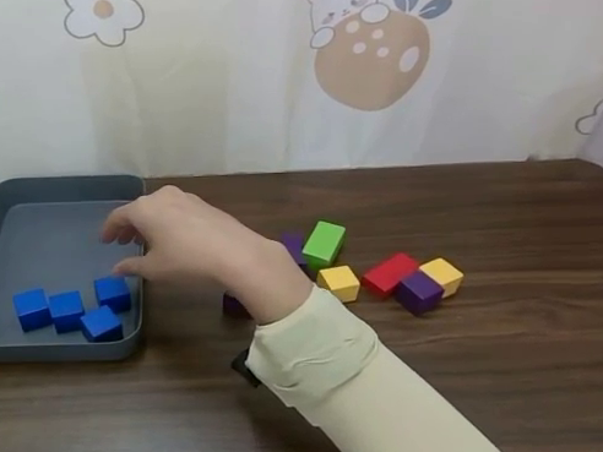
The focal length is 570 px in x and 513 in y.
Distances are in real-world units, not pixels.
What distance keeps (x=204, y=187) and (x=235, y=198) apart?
54mm

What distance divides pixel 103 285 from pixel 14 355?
11.1 centimetres

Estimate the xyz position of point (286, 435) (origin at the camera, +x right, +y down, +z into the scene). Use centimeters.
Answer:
(-1.4, 19.1, 49.1)

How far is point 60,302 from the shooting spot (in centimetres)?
52.0

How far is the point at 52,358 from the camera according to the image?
504mm

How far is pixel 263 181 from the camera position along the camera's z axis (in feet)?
2.452

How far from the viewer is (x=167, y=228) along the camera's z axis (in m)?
0.424

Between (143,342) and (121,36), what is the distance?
0.362m

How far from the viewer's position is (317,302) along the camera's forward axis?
402 mm

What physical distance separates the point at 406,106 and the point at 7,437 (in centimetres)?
59.1

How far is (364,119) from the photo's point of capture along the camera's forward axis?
0.745 m

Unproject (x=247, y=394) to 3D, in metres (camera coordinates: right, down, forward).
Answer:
(-0.048, 0.165, 0.513)

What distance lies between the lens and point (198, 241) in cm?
41.1

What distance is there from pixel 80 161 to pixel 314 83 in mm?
313

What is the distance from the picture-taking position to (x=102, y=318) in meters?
0.514

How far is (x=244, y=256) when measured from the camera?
41.1cm

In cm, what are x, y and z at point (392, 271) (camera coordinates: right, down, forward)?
(8.9, 5.0, 62.5)
